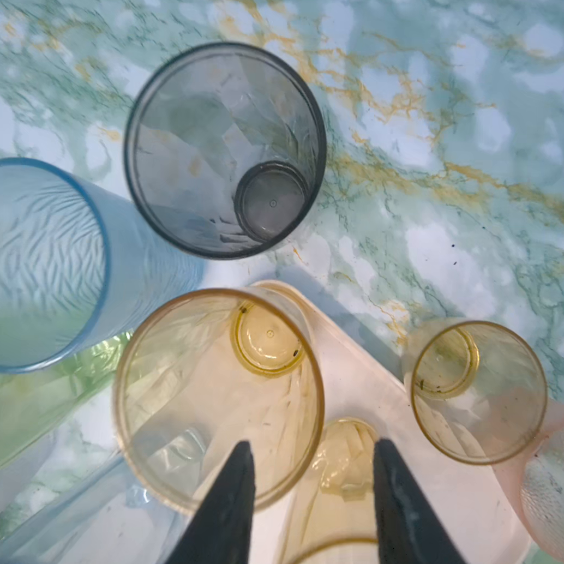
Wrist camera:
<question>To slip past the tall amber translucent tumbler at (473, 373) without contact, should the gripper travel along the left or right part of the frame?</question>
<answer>left</answer>
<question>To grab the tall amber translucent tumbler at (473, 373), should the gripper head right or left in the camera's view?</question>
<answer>right</answer>
